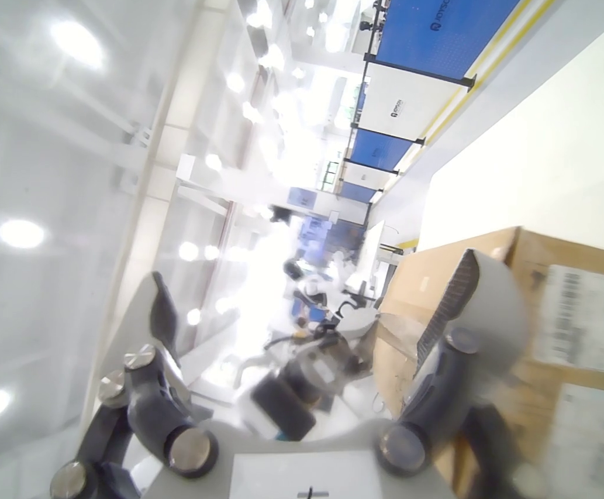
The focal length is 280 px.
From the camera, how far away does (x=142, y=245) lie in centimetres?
509.1

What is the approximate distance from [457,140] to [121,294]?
577.5 centimetres

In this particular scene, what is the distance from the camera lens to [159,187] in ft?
16.759

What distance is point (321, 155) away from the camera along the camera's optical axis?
7050mm

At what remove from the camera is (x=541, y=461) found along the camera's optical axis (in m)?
0.188

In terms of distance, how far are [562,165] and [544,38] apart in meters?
2.317

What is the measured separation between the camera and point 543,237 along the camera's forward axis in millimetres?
212

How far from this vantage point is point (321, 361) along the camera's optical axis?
1.106 ft

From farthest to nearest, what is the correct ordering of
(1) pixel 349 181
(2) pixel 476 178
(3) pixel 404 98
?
(1) pixel 349 181 → (3) pixel 404 98 → (2) pixel 476 178

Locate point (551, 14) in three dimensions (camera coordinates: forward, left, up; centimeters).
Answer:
(173.7, -167.7, 158.4)

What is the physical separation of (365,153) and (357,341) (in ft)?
16.978

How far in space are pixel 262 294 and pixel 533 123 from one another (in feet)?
22.272

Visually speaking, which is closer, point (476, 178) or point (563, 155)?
point (563, 155)

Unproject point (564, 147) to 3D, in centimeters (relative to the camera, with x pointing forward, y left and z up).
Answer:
(38.2, -37.6, 14.7)

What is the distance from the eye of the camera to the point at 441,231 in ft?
2.527

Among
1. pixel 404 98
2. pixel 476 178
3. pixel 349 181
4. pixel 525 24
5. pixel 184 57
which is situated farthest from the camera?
pixel 349 181

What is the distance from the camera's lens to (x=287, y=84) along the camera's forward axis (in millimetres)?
6874

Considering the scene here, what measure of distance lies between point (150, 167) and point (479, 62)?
5152mm

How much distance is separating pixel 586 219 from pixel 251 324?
7.091 m

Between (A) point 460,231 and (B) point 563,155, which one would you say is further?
(A) point 460,231

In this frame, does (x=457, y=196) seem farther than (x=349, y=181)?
No

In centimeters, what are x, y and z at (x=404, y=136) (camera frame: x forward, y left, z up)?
(428.6, -154.1, 170.6)

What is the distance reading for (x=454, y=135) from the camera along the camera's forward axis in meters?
3.171
